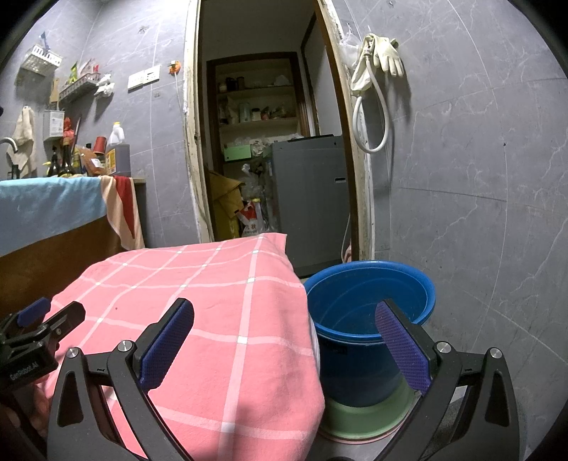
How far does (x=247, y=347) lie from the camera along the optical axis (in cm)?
19.6

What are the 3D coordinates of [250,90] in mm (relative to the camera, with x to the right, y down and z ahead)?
(-326, -1483, 1851)

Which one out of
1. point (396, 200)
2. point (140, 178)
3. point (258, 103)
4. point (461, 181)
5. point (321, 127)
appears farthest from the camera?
point (258, 103)

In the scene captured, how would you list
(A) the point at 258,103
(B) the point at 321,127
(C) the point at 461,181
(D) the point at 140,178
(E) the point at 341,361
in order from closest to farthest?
(E) the point at 341,361 < (C) the point at 461,181 < (D) the point at 140,178 < (B) the point at 321,127 < (A) the point at 258,103

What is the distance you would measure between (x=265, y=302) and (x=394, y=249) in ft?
2.86

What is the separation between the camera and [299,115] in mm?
1913

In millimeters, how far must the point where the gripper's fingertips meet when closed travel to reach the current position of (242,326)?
120

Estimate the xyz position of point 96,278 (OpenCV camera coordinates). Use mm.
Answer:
(-384, 86, 323)

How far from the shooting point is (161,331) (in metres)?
0.08

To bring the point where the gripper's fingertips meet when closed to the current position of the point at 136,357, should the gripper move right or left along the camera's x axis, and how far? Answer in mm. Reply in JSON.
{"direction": "left", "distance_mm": 55}

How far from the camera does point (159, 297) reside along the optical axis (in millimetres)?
268

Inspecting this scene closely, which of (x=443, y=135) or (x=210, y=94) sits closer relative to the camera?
(x=443, y=135)

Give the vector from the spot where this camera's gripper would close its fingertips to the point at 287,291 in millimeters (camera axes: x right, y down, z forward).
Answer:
(6, 36, 153)

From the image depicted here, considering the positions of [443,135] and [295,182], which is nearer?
[443,135]

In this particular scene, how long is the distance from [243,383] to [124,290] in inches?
10.45

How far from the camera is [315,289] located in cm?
45.9

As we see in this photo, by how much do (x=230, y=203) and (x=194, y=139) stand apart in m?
0.99

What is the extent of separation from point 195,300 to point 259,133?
2049mm

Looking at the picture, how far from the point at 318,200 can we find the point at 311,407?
119.2 centimetres

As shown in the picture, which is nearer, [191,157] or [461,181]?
[461,181]

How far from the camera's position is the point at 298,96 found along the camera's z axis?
1.85 metres

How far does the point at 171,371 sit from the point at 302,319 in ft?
0.53

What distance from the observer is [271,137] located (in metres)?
2.01

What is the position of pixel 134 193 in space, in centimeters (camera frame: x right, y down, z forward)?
(-54.3, -15.8, 65.5)

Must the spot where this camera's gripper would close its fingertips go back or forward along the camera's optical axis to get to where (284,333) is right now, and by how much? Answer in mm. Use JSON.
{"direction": "forward", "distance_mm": 90}

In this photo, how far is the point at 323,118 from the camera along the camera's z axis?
5.360 ft

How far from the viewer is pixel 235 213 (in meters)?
1.78
